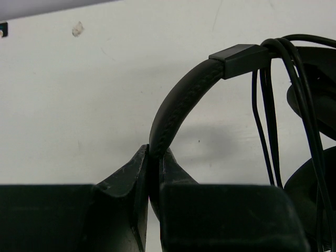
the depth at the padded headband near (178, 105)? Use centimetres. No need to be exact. It's 12 centimetres away.
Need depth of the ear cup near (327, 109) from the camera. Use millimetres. 126 millimetres.
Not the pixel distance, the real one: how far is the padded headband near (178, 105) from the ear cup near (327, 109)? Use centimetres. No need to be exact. 9 centimetres
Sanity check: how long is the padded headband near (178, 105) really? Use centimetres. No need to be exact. around 6 centimetres
